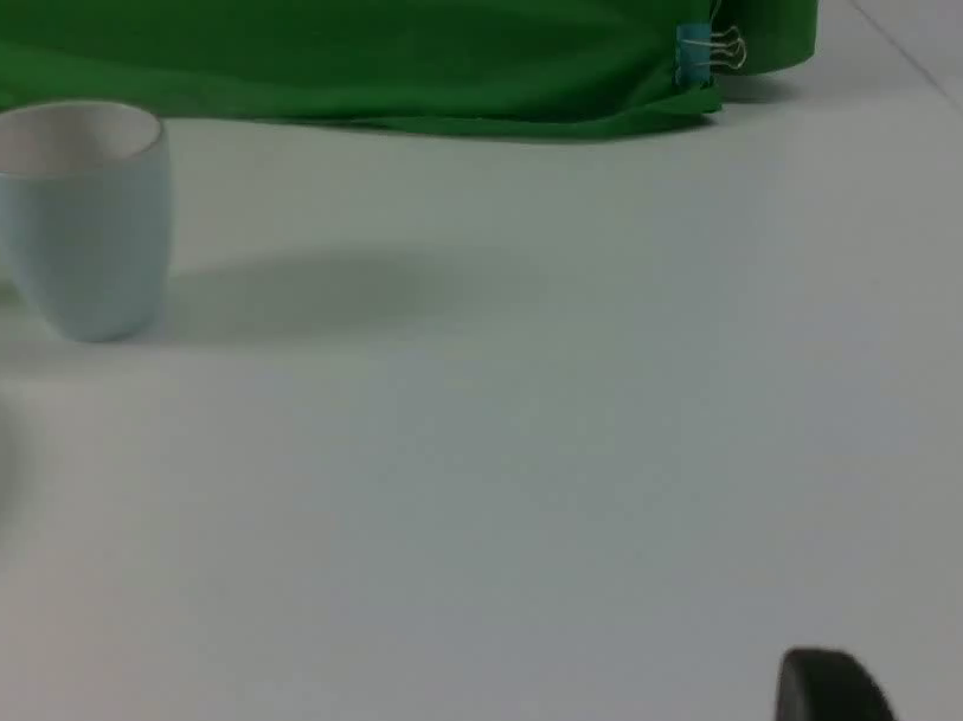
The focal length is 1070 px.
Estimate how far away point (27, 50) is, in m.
0.601
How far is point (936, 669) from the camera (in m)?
0.303
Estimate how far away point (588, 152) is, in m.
0.603
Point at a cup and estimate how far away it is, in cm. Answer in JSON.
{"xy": [70, 256], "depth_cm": 39.2}
